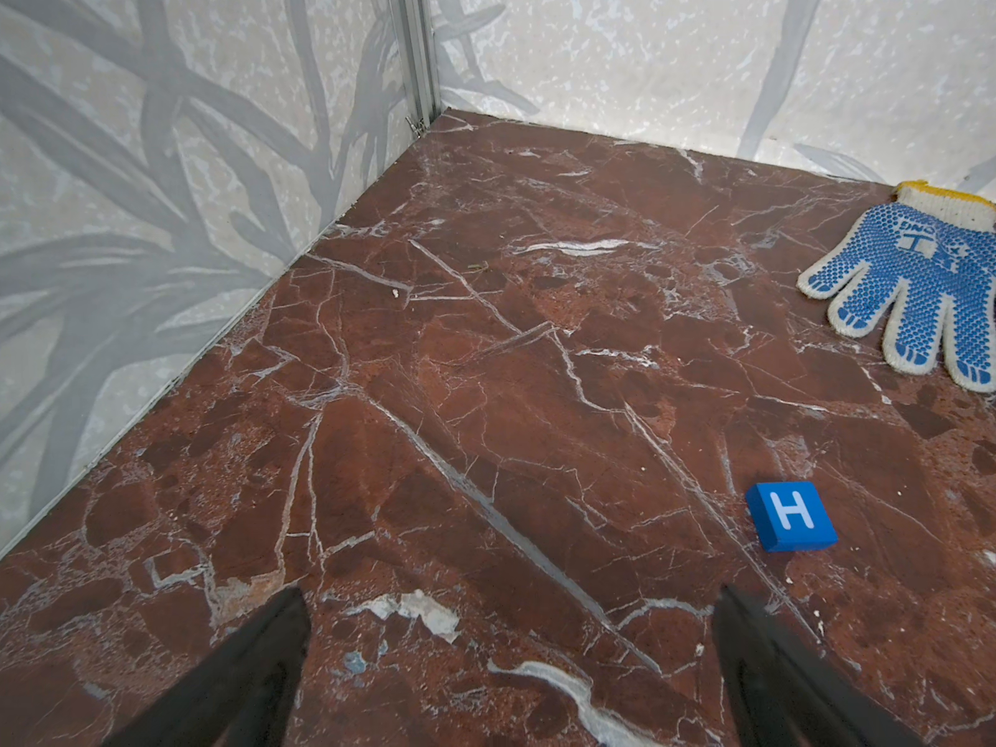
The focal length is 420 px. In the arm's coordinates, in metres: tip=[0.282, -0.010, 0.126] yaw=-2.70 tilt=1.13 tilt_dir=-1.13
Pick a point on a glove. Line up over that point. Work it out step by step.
Glove: at (922, 255)
Going straight down, the gripper lands at: (502, 670)
Offset right in the picture ≈ 0.337 m
Offset up in the picture ≈ 0.253 m
Picture right, in the arm's axes = (cos(yaw), sin(yaw)) = (cos(-2.70), sin(-2.70)) = (-0.904, -0.427)
Picture up, in the arm's axes = (-sin(yaw), cos(yaw)) = (0.427, -0.904)
Move = offset right · picture right + offset up · picture up = 0.337 · (-0.904, -0.427) + 0.253 · (0.427, -0.904) = (-0.197, -0.373) m
Goal = tip + move = (0.282, -0.010) + (-0.197, -0.373) = (0.085, -0.383) m
Distance to move = √((-0.197)² + (-0.373)²) = 0.422 m
Lined up before the move (within 0.02 m)? 0.422 ≥ 0.02, so no
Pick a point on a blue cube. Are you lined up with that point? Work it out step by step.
Blue cube: at (793, 525)
Going straight down, the gripper lands at: (502, 670)
Offset right in the picture ≈ 0.146 m
Offset up in the picture ≈ 0.054 m
Picture right, in the arm's axes = (cos(yaw), sin(yaw)) = (cos(-2.70), sin(-2.70)) = (-0.904, -0.427)
Picture up, in the arm's axes = (-sin(yaw), cos(yaw)) = (0.427, -0.904)
Move = offset right · picture right + offset up · picture up = 0.146 · (-0.904, -0.427) + 0.054 · (0.427, -0.904) = (-0.109, -0.111) m
Goal = tip + move = (0.282, -0.010) + (-0.109, -0.111) = (0.173, -0.121) m
Distance to move = √((-0.109)² + (-0.111)²) = 0.156 m
Lined up (within 0.02 m)? 0.156 ≥ 0.02, so no
